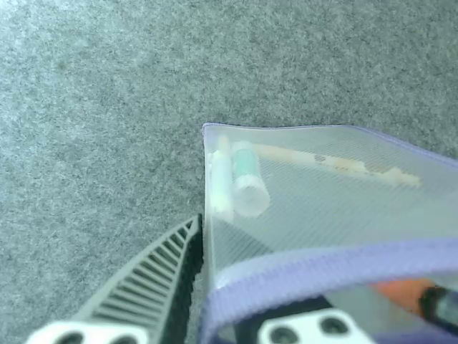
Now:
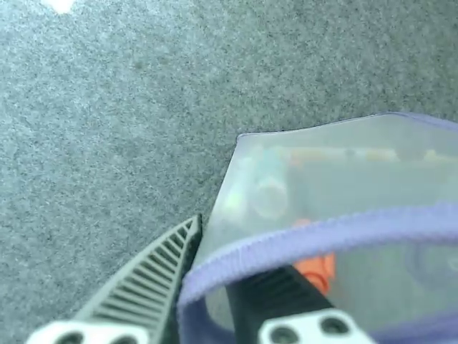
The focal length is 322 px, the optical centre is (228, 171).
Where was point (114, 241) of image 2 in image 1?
[76, 248]
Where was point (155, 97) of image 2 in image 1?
[86, 94]
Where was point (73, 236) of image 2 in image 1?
[33, 251]
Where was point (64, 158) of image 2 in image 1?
[5, 175]
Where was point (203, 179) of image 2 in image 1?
[154, 167]
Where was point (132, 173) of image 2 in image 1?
[79, 176]
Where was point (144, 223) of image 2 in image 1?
[103, 223]
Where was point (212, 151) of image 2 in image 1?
[158, 137]
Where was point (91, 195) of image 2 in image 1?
[42, 206]
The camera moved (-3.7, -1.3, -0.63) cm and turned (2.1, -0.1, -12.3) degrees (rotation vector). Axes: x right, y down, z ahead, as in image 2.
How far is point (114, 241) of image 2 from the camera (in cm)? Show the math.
Match in image 1: (76, 248)
Lens distortion: small
With the camera's turn undone = (76, 248) rotated by (-2.1, 0.1, 12.3) degrees = (61, 226)
Disparity in x = 61 − 114 = -53 px
Pixels from centre = 61 − 228 = -167 px
Depth = (focal length × move right − pixels from centre × move ahead) ÷ disparity = (322 × (-3.7) − (-167) × (-0.63)) ÷ (-53) = (-1191.4 − 105.21) ÷ (-53) = -1296.61 ÷ (-53) = 24.5 cm
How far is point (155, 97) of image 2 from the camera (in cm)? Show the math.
Match in image 1: (86, 94)
Lens distortion: small
With the camera's turn undone = (86, 94) rotated by (-2.1, 0.1, 12.3) degrees = (106, 78)
Disparity in x = 106 − 155 = -49 px
Pixels from centre = 106 − 228 = -122 px
Depth = (focal length × move right − pixels from centre × move ahead) ÷ disparity = (322 × (-3.7) − (-122) × (-0.63)) ÷ (-49) = (-1191.4 − 76.86) ÷ (-49) = -1268.26 ÷ (-49) = 25.9 cm
